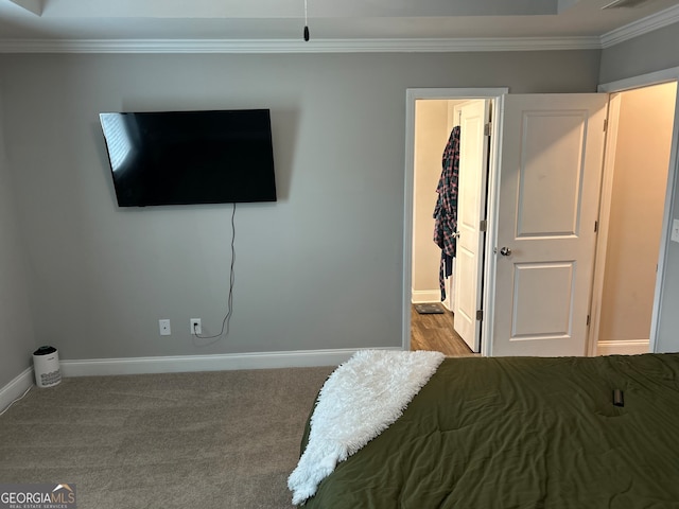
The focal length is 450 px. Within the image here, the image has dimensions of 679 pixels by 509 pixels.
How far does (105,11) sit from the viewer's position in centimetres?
254

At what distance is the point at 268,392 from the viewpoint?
320cm

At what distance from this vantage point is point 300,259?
345 cm

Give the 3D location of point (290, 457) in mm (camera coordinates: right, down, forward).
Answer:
(-273, 1125, 2494)

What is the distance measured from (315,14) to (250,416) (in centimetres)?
249

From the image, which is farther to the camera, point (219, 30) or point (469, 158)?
point (469, 158)

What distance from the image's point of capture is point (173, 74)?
10.3 feet

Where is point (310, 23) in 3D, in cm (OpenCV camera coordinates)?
(-17, -138, 270)

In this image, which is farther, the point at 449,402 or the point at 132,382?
the point at 132,382

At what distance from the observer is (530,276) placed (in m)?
3.41

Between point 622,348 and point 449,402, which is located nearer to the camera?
point 449,402

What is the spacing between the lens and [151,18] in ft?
8.46

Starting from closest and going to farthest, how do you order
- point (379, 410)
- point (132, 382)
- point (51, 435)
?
point (379, 410), point (51, 435), point (132, 382)

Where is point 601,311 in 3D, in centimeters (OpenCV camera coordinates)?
(209, 45, 359)

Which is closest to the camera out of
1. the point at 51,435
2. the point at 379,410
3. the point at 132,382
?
the point at 379,410

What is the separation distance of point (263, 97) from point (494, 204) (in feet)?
6.09

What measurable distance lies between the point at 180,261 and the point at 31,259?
108 centimetres

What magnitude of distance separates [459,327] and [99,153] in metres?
3.34

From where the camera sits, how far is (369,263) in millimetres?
3494

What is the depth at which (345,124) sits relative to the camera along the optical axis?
3.28 meters

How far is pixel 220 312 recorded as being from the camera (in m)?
3.50

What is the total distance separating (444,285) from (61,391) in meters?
3.43

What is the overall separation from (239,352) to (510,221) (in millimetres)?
2317
